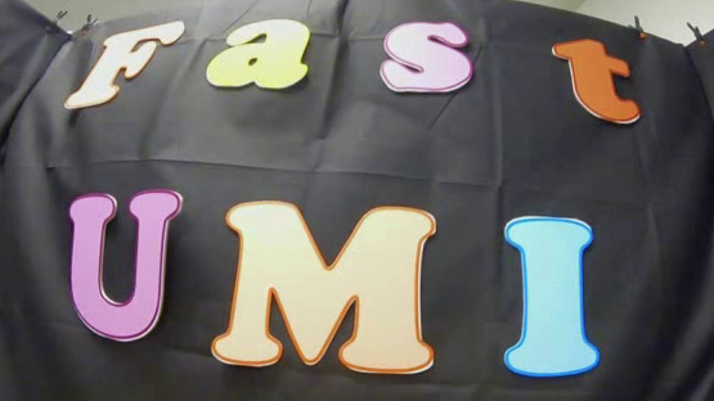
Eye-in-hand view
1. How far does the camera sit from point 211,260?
682 millimeters
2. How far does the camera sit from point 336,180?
749 millimeters
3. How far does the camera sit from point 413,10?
943 millimeters
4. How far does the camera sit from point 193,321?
642 millimeters
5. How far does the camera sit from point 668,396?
547 millimeters
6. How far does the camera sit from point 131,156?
785 millimeters
